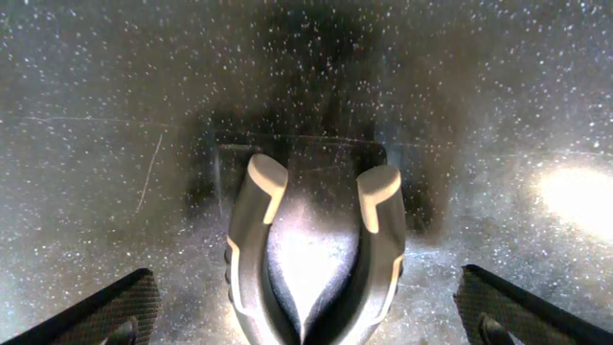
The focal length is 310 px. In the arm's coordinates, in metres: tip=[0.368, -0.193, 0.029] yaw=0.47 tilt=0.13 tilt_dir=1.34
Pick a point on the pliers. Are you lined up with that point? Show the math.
Pliers: pixel (346, 326)
Where the gripper would land: (299, 254)
Gap right in the image ≈ 0.015 m
Gap up in the image ≈ -0.019 m
Image right, in the arm's axes = (cos(yaw), sin(yaw)) = (cos(0.47), sin(0.47)) = (0.892, 0.453)
Image up, in the arm's axes = (-sin(yaw), cos(yaw)) = (-0.453, 0.892)
Move = gap right * image right + gap up * image up = 0.015 * (0.892, 0.453) + (-0.019) * (-0.453, 0.892) = (0.022, -0.010) m
New position = tip + move = (0.368, -0.193) + (0.022, -0.010) = (0.390, -0.203) m
Length of the move = sqrt(0.022^2 + (-0.010)^2) = 0.024 m
Lined up (within 0.02 m)? 0.024 >= 0.02, so no
